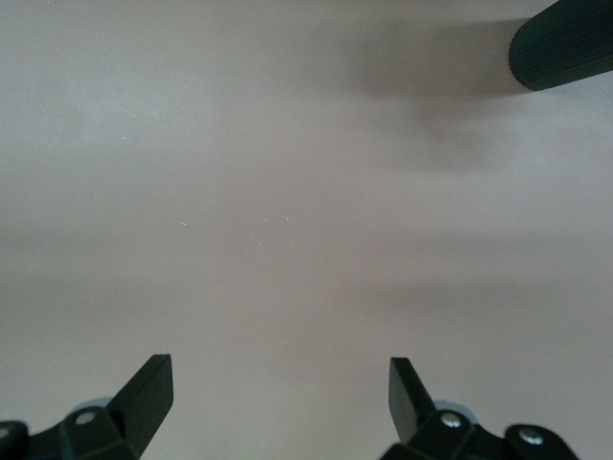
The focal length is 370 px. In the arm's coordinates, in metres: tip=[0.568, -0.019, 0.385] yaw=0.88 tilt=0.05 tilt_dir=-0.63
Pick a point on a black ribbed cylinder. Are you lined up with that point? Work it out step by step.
Black ribbed cylinder: pixel (562, 47)
Spot straight below the gripper: (298, 228)
Gap right in the picture ≈ 0.284 m
Gap up in the picture ≈ 0.211 m
Picture right, in the arm's axes = (cos(yaw), sin(yaw)) = (cos(0.88), sin(0.88)) = (0.637, 0.771)
Picture up, in the arm's axes = (-sin(yaw), cos(yaw)) = (-0.771, 0.637)
Move = gap right × picture right + gap up × picture up = 0.284 × (0.637, 0.771) + 0.211 × (-0.771, 0.637) = (0.018, 0.353) m
New position = tip + move = (0.568, -0.019) + (0.018, 0.353) = (0.586, 0.334) m
Distance to move = √(0.018² + 0.353²) = 0.353 m
Lined up (within 0.02 m)? 0.353 ≥ 0.02, so no
